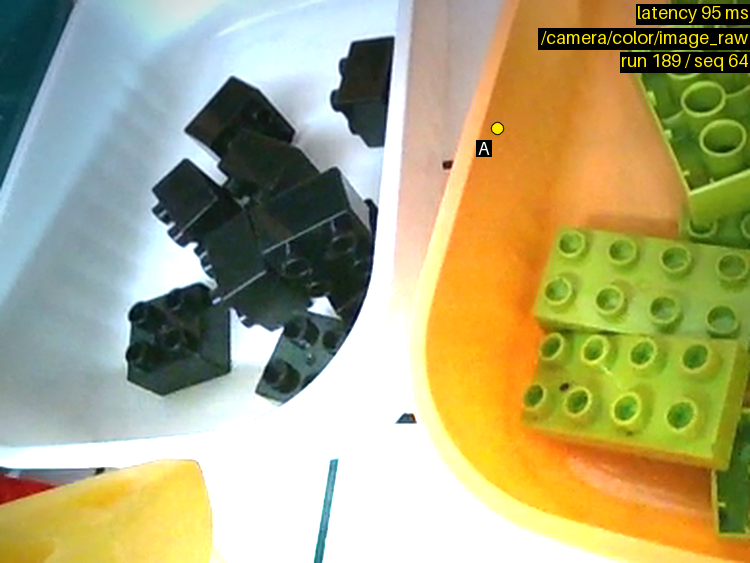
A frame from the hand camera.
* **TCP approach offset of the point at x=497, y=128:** 14.8 cm
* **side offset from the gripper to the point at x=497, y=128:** right 0.9 cm
